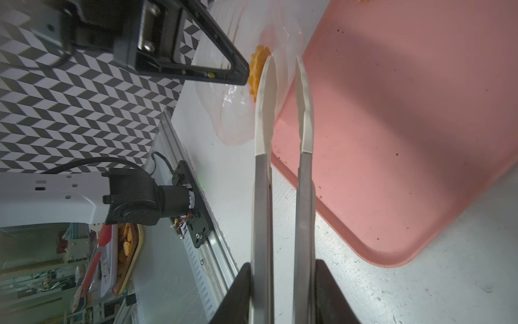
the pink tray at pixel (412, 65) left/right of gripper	right
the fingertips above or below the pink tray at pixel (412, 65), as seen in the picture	below
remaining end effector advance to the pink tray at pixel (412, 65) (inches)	5
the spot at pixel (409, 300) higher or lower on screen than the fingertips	lower
